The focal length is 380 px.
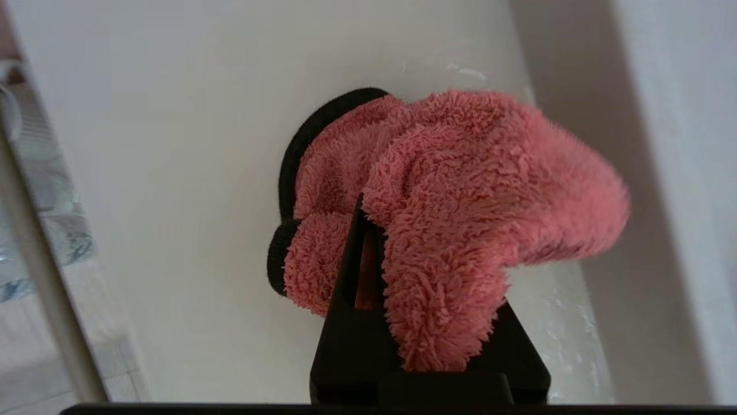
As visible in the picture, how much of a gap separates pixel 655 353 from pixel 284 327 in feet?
0.557

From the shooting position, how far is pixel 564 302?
18.7 centimetres

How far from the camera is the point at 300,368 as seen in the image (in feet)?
0.614

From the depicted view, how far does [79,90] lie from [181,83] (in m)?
0.047

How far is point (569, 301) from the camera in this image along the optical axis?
187mm

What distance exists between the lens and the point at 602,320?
18.0 centimetres

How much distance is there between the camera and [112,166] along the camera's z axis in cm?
17.7

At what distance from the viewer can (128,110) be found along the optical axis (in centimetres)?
17.8

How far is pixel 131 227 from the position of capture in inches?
6.99

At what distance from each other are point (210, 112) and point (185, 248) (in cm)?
6.8

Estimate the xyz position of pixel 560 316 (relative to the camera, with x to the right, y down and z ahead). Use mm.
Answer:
(99, 53, 189)

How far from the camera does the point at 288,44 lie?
18.5 centimetres

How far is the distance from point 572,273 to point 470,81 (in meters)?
0.109

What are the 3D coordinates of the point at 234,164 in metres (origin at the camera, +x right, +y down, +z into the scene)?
(-0.066, -0.024, 0.183)

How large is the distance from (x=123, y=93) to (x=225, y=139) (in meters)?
0.053

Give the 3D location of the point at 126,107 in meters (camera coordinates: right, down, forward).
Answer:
(-0.116, -0.051, 0.177)

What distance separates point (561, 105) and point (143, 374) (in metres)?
0.236

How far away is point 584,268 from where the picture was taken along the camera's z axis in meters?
0.180
